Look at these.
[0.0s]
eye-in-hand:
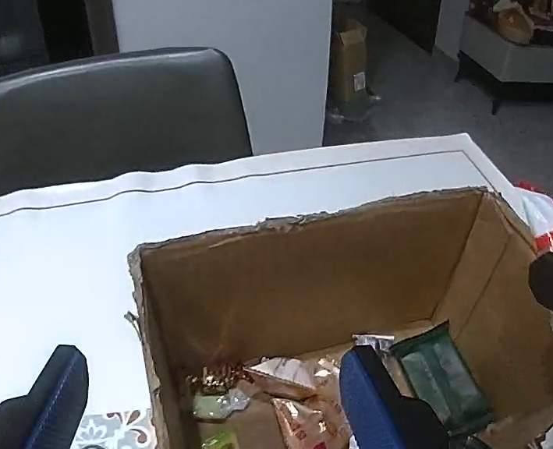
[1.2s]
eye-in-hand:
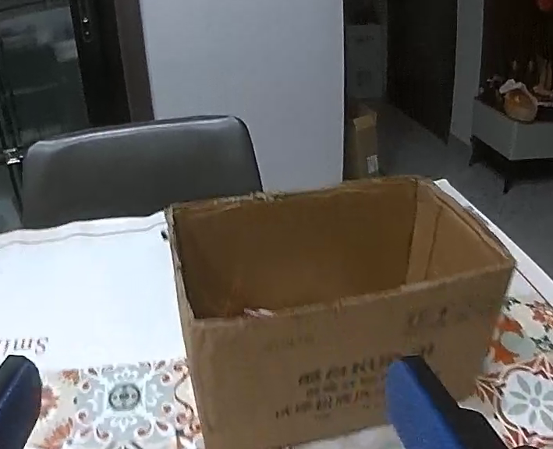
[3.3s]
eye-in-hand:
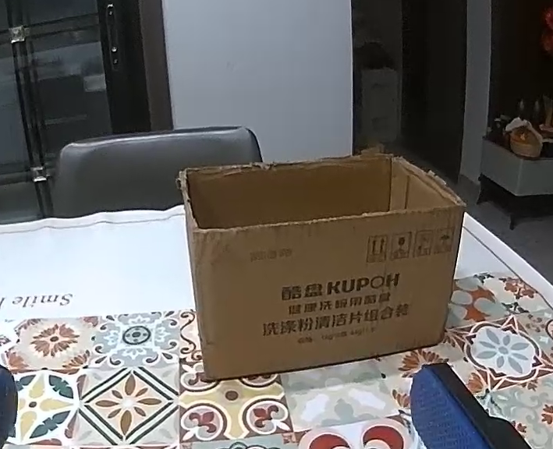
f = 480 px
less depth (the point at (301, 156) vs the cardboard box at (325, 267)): cardboard box at (325, 267)
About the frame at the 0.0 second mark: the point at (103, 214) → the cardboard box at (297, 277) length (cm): 27.8
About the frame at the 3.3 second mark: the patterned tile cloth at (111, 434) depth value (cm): 35.0
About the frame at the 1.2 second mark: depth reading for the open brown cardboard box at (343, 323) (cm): 28.8
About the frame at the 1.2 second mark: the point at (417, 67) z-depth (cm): 308.6
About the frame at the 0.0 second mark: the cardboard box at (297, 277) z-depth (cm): 30.0
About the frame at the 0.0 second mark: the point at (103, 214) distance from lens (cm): 49.0
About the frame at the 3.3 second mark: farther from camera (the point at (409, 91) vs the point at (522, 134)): point at (409, 91)
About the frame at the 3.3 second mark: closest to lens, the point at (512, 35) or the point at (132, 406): point at (132, 406)
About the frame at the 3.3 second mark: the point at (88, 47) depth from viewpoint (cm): 142.2
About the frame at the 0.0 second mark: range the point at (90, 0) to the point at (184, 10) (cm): 24.8
